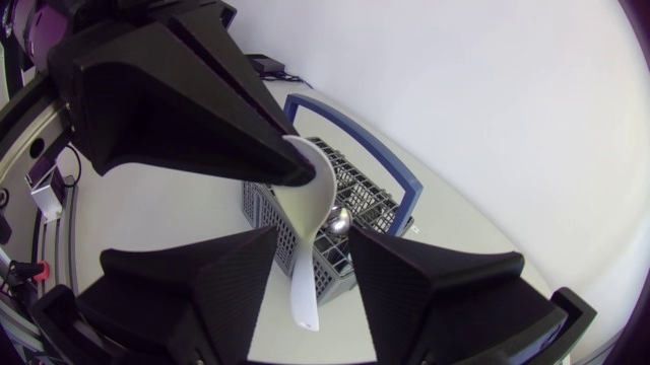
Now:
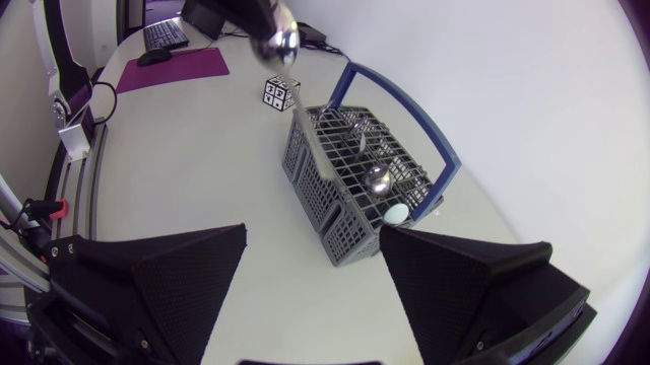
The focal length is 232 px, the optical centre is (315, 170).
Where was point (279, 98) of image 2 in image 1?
hidden
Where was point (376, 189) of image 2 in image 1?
[335, 227]
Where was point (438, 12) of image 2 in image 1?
[390, 22]
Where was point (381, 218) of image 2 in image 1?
[345, 259]
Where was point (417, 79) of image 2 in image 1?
[379, 95]
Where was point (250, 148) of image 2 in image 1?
[212, 196]
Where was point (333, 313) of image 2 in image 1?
[317, 355]
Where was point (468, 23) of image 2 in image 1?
[422, 28]
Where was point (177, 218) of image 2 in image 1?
hidden
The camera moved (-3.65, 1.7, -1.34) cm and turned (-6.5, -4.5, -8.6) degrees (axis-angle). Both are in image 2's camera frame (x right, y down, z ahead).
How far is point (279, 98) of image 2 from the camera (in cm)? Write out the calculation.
In image 1: hidden, so can't triangulate
Estimated depth ≈ 50.7 cm
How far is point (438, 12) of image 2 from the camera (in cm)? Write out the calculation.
In image 1: (390, 22)
Lens distortion: too large to triangulate
Estimated depth ≈ 53.8 cm
